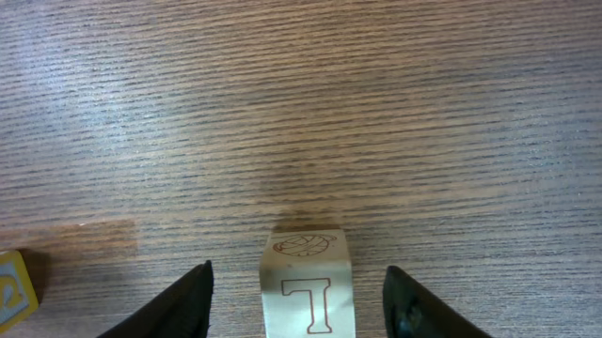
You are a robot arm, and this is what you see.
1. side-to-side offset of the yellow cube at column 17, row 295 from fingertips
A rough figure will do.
left by 120mm
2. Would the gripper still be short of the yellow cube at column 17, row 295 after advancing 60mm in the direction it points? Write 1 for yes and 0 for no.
0
